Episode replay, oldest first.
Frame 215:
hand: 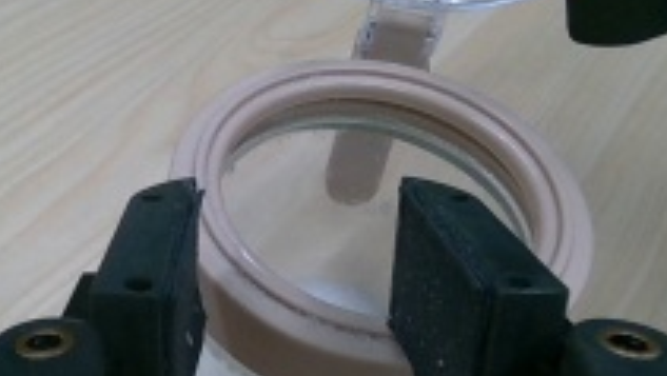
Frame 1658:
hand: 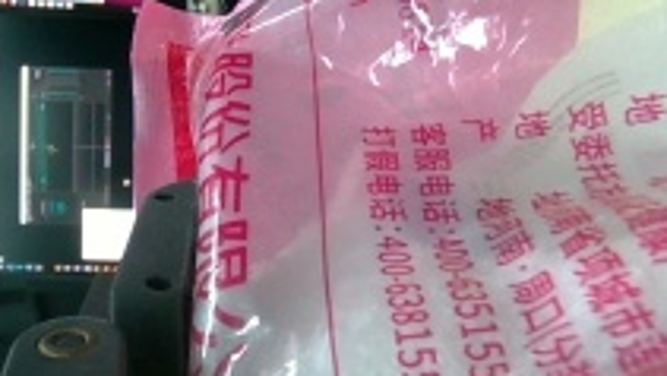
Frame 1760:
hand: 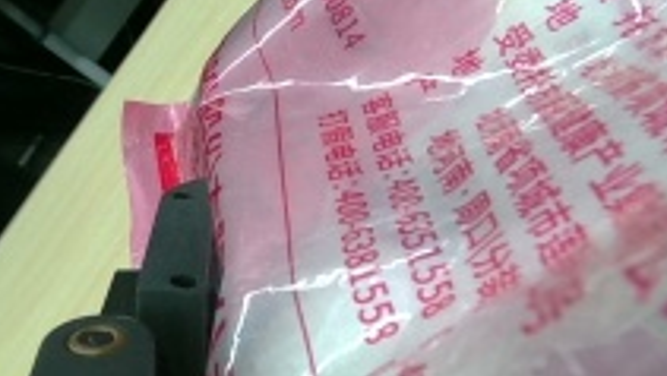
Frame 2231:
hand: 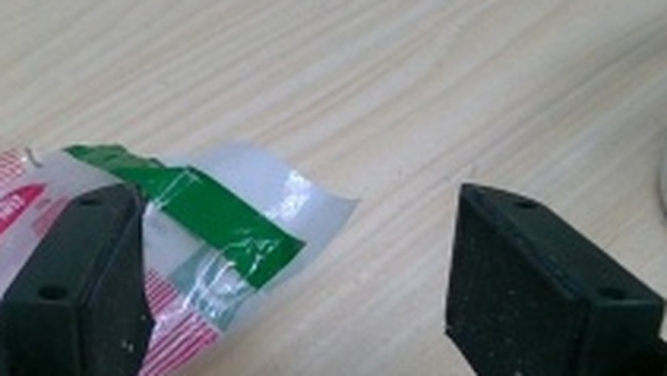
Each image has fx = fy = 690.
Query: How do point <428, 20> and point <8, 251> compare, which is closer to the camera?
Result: Point <8, 251>.
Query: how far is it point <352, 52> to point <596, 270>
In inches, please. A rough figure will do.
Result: ~7 in.
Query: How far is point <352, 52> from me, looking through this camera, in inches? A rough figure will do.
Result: ~10 in.
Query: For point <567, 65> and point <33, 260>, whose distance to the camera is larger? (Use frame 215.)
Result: Point <567, 65>.
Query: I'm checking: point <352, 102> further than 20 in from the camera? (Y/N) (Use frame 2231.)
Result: N.
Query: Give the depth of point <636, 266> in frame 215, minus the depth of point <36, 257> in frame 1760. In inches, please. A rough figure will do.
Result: -6 in.
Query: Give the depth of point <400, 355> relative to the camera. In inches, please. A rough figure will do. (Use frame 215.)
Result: ~4 in.
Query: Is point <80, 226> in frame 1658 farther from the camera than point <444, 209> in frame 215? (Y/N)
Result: Y.
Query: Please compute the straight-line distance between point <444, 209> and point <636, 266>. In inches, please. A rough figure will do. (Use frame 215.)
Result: ~7 in.
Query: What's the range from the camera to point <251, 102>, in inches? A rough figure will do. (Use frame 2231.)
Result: ~9 in.
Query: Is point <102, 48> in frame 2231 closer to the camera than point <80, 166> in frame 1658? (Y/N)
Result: Y.
